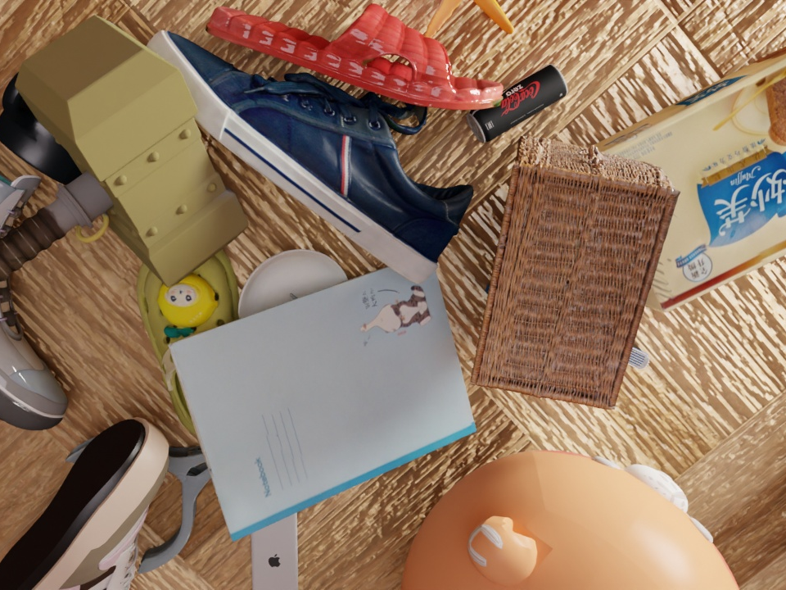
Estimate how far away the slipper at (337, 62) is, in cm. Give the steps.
Edge pixels: (213, 9), (492, 107)
True size across the line of sight ≈ 23.8 cm
Size in the image = sqrt((492 - 213)^2 + (107 - 9)^2) = 296 px
Focal length ≈ 750 px
Distance from the camera = focal length * true size / size in the image = 750 * 23.8 / 296 = 60.3 cm
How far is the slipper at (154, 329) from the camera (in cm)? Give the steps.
Edge pixels: (161, 282), (189, 432)
True size across the line of sight ≈ 13.5 cm
Size in the image = sqrt((189 - 161)^2 + (432 - 282)^2) = 153 px
Distance from the camera = focal length * true size / size in the image = 750 * 13.5 / 153 = 66.2 cm
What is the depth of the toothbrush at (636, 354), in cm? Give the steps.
Edge pixels: (487, 284), (649, 365)
True size across the line of sight ≈ 16.6 cm
Size in the image = sqrt((649 - 487)^2 + (365 - 284)^2) = 181 px
Distance from the camera = focal length * true size / size in the image = 750 * 16.6 / 181 = 68.8 cm
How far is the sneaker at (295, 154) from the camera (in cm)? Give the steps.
Edge pixels: (155, 33), (448, 245)
True size across the line of sight ≈ 29.1 cm
Size in the image = sqrt((448 - 155)^2 + (245 - 33)^2) = 362 px
Distance from the camera = focal length * true size / size in the image = 750 * 29.1 / 362 = 60.3 cm
